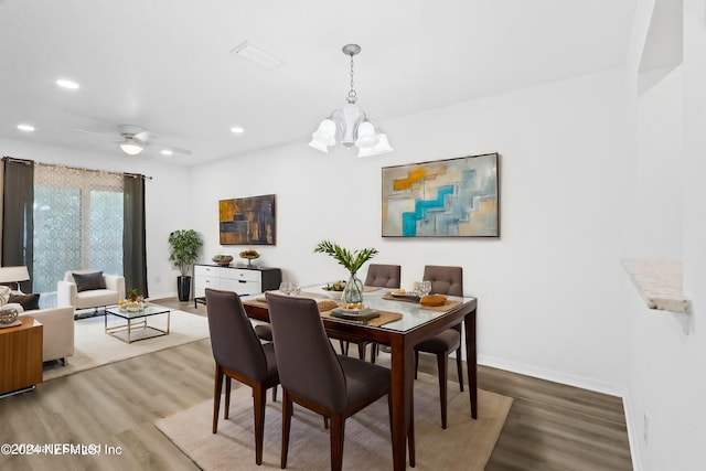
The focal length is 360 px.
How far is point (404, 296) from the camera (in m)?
2.646
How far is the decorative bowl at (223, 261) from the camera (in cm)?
612.3
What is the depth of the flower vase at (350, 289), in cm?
229.7
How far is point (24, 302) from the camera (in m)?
3.644
